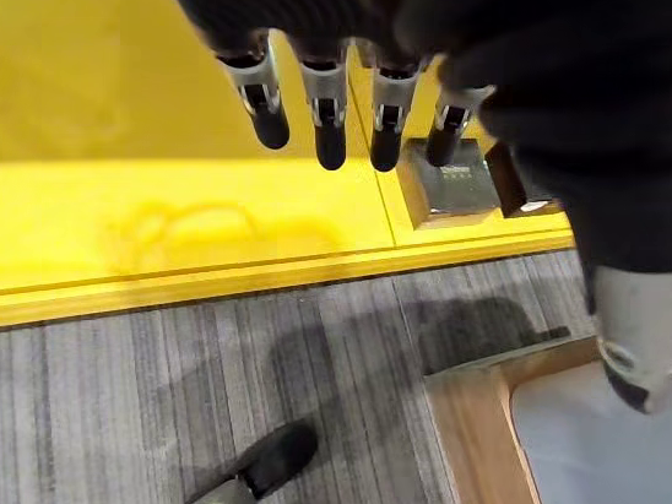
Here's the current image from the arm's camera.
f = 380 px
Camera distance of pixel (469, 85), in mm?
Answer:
63 mm.
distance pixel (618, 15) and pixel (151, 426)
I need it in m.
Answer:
0.63 m.
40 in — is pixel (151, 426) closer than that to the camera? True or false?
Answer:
True.
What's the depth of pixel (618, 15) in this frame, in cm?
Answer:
4 cm.
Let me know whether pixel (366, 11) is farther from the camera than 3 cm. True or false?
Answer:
True.
